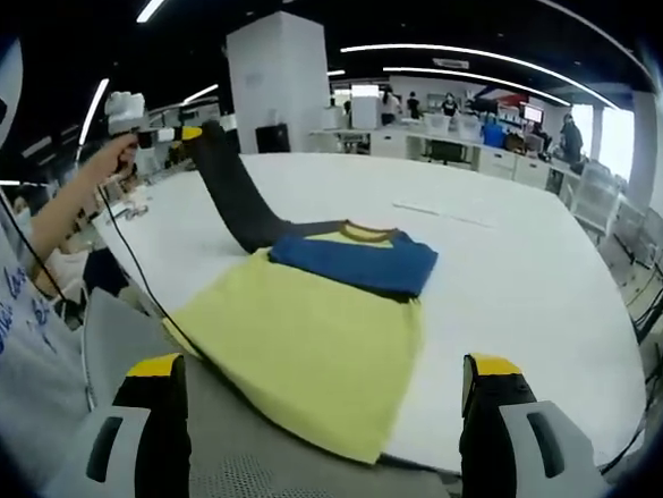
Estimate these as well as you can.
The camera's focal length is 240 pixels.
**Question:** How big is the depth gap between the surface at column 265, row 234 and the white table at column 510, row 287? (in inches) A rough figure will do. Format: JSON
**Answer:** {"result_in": 6}

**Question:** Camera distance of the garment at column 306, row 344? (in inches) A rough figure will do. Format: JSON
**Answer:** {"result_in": 12}

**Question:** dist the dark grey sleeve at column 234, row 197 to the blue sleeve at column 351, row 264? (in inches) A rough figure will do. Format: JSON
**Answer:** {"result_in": 11}

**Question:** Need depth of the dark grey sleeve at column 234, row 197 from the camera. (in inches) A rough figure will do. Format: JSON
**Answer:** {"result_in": 18}

